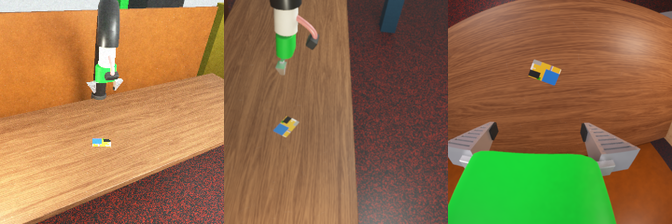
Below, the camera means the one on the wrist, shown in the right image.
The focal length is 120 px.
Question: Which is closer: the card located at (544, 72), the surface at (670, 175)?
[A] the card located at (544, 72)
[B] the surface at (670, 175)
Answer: A

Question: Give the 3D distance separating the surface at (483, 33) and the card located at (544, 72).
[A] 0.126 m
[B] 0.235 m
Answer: B

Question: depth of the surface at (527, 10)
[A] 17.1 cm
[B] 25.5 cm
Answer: B

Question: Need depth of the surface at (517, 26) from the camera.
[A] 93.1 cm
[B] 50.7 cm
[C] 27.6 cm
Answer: C

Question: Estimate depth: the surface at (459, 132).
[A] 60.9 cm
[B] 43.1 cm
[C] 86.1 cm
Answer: B

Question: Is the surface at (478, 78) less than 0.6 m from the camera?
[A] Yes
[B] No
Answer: A

